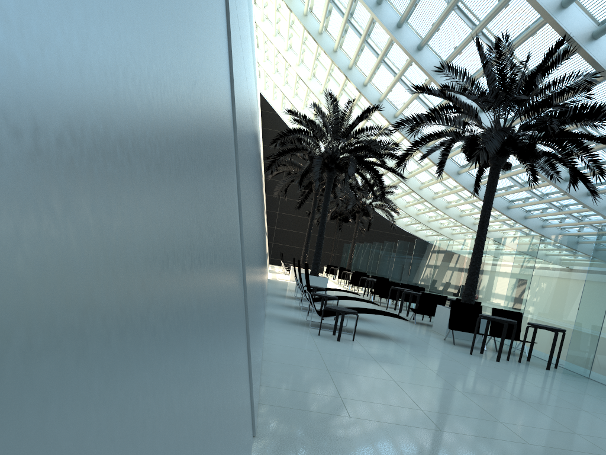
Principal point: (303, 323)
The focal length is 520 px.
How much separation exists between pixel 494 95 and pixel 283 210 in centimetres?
3190

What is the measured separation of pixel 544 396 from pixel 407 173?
2450 cm

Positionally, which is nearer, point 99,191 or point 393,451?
point 99,191

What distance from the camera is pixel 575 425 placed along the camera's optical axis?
5604 mm

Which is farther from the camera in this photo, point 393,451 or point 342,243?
point 342,243

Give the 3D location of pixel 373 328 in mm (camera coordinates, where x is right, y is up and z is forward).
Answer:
(1513, -105, 11131)

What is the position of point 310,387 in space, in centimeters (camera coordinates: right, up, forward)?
(8, -65, 524)

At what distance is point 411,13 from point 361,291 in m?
12.1

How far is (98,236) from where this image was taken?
58cm

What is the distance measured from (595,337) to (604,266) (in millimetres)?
1266

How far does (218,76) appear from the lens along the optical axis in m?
2.33

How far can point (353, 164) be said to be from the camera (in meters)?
16.0

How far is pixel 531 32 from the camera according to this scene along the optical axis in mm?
12414

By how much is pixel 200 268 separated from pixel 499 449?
366 centimetres

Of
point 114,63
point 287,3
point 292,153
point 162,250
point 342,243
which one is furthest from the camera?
point 342,243

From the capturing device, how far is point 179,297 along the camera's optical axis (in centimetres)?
106

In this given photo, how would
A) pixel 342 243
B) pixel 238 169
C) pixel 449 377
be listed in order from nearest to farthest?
pixel 238 169 → pixel 449 377 → pixel 342 243

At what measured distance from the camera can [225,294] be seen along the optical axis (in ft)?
6.86

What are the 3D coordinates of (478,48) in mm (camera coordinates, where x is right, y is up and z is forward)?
(3710, 5815, 10908)

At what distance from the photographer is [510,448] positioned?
4.38 metres

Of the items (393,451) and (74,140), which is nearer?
(74,140)

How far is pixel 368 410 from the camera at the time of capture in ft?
15.7

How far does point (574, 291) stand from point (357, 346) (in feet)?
16.3
